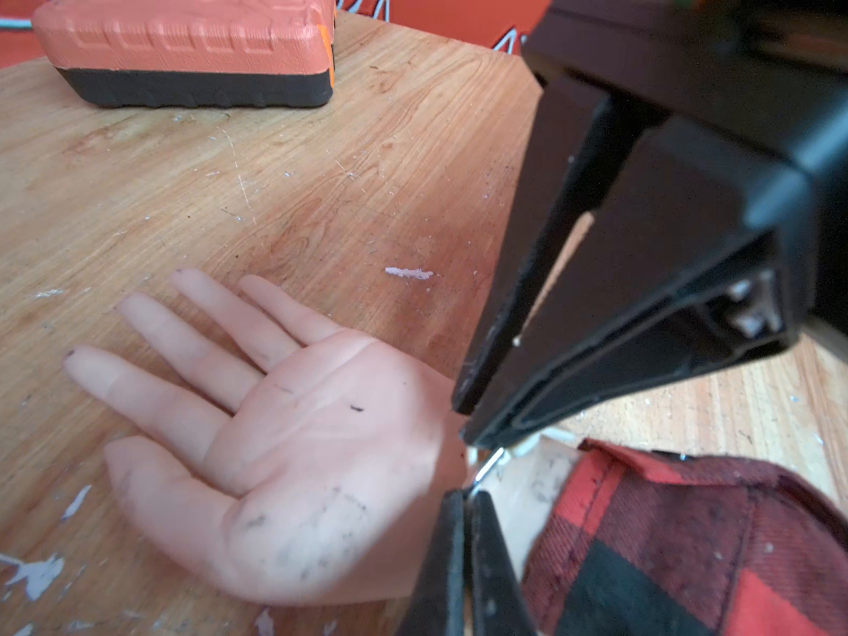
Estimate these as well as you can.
Move the jaws to point at the plaid sleeve: how far each way? Measure in cm. -> 7.2cm right, 0.9cm down.
